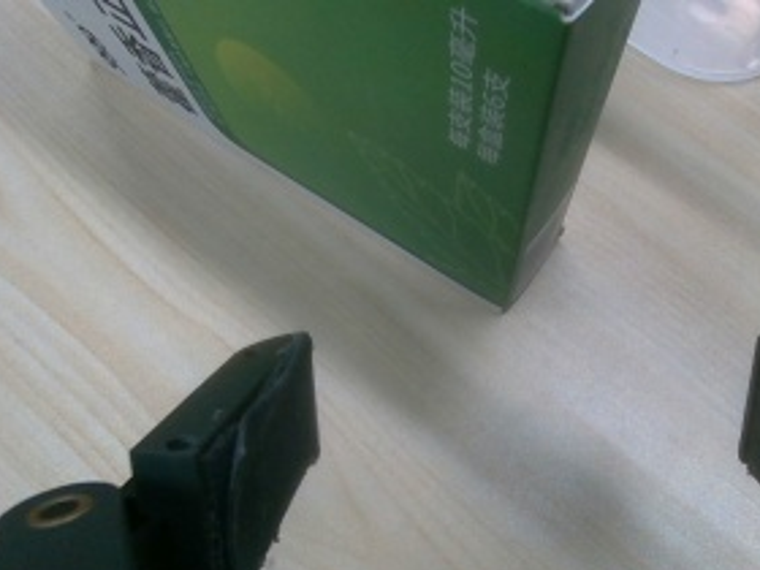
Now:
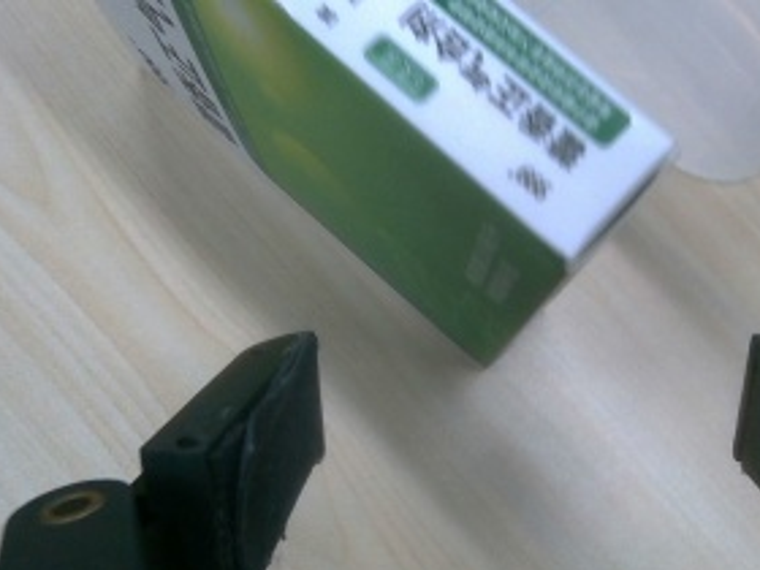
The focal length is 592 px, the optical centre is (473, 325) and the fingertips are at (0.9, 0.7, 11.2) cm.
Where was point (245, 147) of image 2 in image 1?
[204, 110]
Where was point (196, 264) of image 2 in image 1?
[167, 247]
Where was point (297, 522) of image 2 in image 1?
[308, 513]
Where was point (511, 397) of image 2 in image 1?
[538, 340]
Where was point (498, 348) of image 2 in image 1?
[512, 288]
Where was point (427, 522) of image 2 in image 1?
[462, 495]
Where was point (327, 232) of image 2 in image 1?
[306, 193]
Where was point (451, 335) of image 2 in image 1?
[458, 278]
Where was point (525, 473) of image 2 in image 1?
[568, 424]
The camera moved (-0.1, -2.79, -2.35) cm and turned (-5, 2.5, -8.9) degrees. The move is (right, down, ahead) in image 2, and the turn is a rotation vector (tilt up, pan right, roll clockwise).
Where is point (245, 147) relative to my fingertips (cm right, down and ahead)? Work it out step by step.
In image 1: (204, 110)
Lens distortion: small
Corrected for the turn = (204, 110) rotated by (5, -2.5, 8.9) degrees = (204, 0)
Shift in y = 0 - 147 = -147 px
Pixels from centre = 0 - 325 = -325 px
Depth = (focal length · move down - pixels from centre · move ahead) / shift = (592 · (-2.79) - (-325) · (-2.35)) / (-147) = (-1651.68 - 763.75) / (-147) = -2415.43 / (-147) = 16.4 cm
Right of the camera = (x - centre x) · depth / focal length = (245 - 473) · 16.4 / 592 = -6.3 cm
Down from the camera = (y - centre y) · depth / focal length = (147 - 325) · 16.4 / 592 = -4.9 cm
From the fingertips = (right, down, depth) - fingertips = (-6.3, -4.9, 16.4) - (0.9, 0.7, 11.2) = (-7.2, -5.6, 5.2) cm
If I closed now, would that point be between the fingertips? no
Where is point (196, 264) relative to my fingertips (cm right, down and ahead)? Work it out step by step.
In image 1: (167, 247)
Lens distortion: small
Corrected for the turn = (167, 247) rotated by (5, -2.5, 8.9) degrees = (148, 140)
Shift in y = 140 - 264 = -124 px
Pixels from centre = 140 - 325 = -185 px
Depth = (focal length · move down - pixels from centre · move ahead) / shift = (592 · (-2.79) - (-185) · (-2.35)) / (-124) = (-1651.68 - 434.75) / (-124) = -2086.43 / (-124) = 16.8 cm
Right of the camera = (x - centre x) · depth / focal length = (196 - 473) · 16.8 / 592 = -7.9 cm
Down from the camera = (y - centre y) · depth / focal length = (264 - 325) · 16.8 / 592 = -1.7 cm
From the fingertips = (right, down, depth) - fingertips = (-7.9, -1.7, 16.8) - (0.9, 0.7, 11.2) = (-8.8, -2.4, 5.6) cm
If I closed now, would that point be between the fingertips? no
